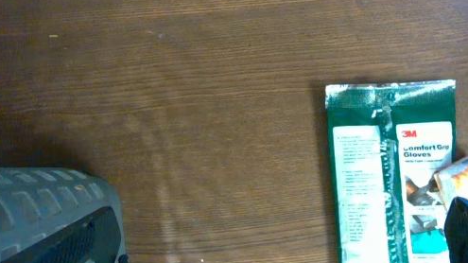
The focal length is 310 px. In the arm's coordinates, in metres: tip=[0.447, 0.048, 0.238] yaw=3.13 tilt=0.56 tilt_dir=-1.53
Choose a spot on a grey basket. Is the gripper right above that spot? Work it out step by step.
Grey basket: at (29, 200)
Spot straight below the gripper: (282, 168)
Offset right in the picture ≈ -0.190 m
Offset up in the picture ≈ -0.018 m
Picture right, in the arm's axes = (cos(yaw), sin(yaw)) = (cos(3.13), sin(3.13)) = (-1.000, 0.012)
Picture up, in the arm's axes = (-sin(yaw), cos(yaw)) = (-0.012, -1.000)
Move = offset right · picture right + offset up · picture up = -0.190 · (-1.000, 0.012) + (-0.018) · (-0.012, -1.000) = (0.190, 0.016) m
Target = tip + move = (0.447, 0.048) + (0.190, 0.016) = (0.637, 0.064) m
Distance to move = √(0.190² + 0.016²) = 0.191 m
Lined up (within 0.02 m)? 0.191 ≥ 0.02, so no
